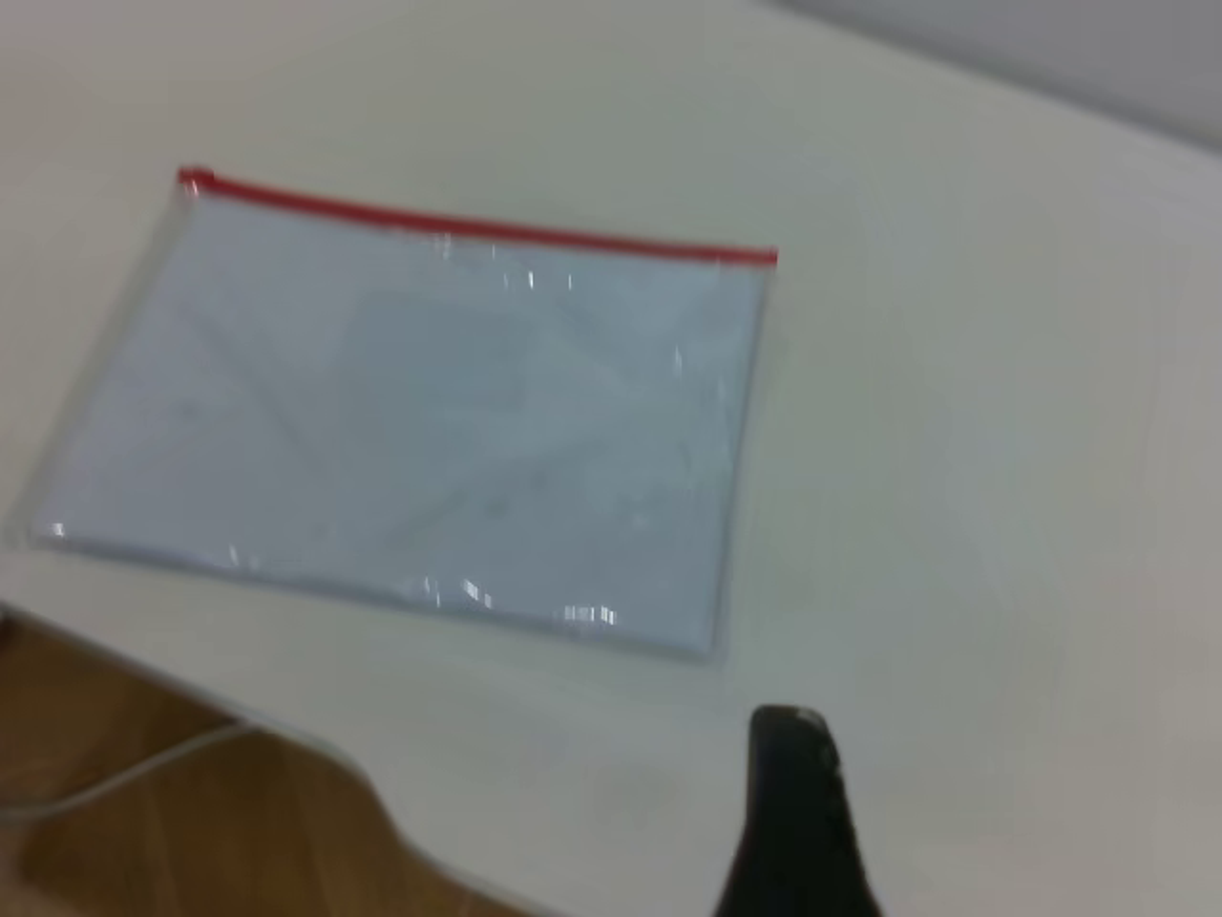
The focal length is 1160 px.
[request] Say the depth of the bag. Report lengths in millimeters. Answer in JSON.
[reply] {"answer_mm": 562}
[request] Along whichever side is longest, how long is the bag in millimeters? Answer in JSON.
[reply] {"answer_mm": 314}
